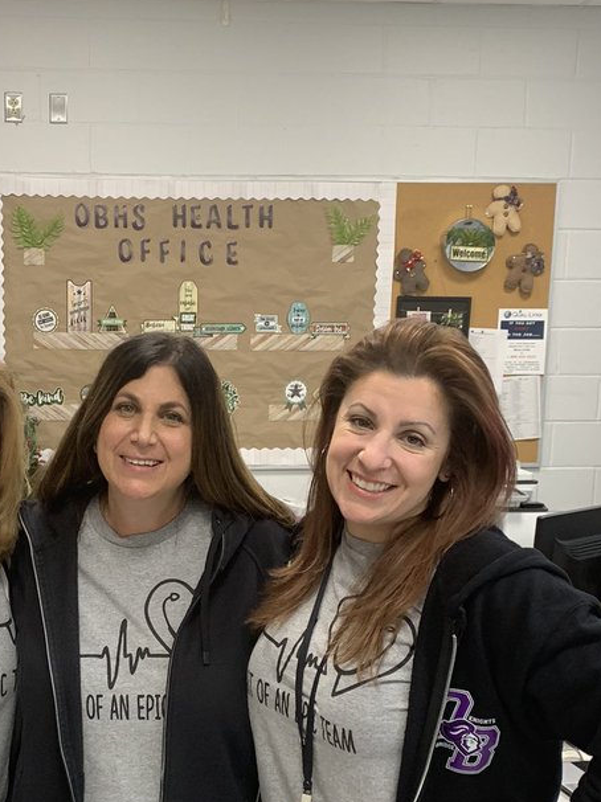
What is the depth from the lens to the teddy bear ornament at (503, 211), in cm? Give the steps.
Edge pixels: (501, 184), (501, 238)
Actual span across the line of sight ≈ 22.8 cm
Apparent span = 238 - 184 = 54 px
Focal length ≈ 1050 px
Depth = focal length * actual span / apparent span = 1050 * 22.8 / 54 = 443.3 cm
